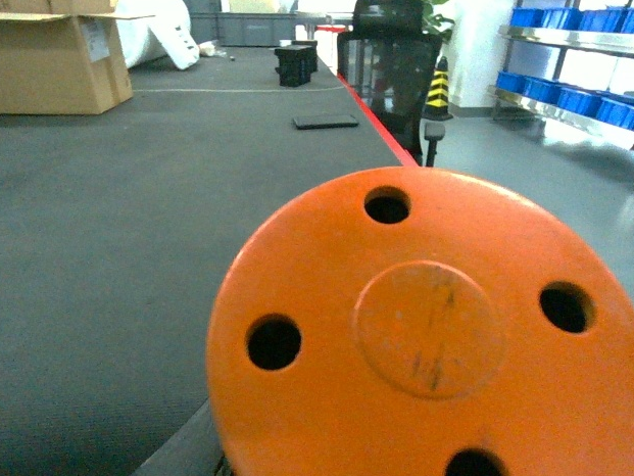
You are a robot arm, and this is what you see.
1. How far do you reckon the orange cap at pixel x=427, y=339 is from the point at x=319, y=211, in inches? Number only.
1.3
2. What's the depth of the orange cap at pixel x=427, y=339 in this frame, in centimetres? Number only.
6.7
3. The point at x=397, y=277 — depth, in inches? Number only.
2.8
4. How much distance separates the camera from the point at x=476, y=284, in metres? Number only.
0.070
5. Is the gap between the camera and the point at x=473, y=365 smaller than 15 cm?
yes
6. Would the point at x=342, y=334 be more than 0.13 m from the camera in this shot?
no
